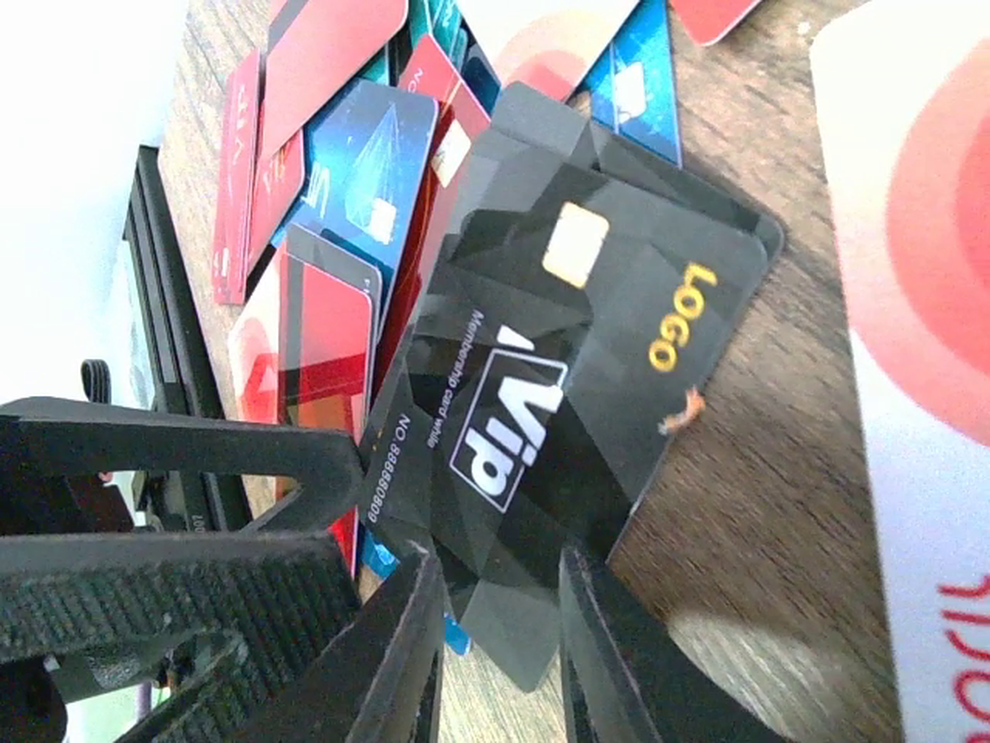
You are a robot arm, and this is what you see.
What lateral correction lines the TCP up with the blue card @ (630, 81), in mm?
19 millimeters right

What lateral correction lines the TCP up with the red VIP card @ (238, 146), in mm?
100 millimeters left

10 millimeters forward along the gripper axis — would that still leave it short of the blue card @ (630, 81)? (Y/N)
Y

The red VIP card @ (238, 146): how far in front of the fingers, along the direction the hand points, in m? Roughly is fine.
0.17 meters

